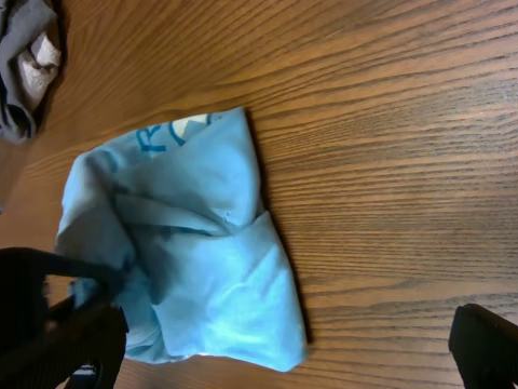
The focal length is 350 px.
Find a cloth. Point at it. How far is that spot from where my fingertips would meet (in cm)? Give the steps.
Where the fingertips would meet: at (287, 321), depth: about 9.5 cm
Cloth: at (165, 219), depth: about 28.0 cm
Forward = object depth - fingertip depth = 28.0 - 9.5 = 18.5 cm
Right of the fingertips: about -9.8 cm
Down from the fingertips: about -1.4 cm
Straight-line distance = sqrt(forward^2 + right^2 + down^2) = sqrt(18.5^2 + (-9.8)^2 + (-1.4)^2) = 21.0 cm
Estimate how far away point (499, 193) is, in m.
0.19
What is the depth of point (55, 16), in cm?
40.4
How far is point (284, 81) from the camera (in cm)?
25.4
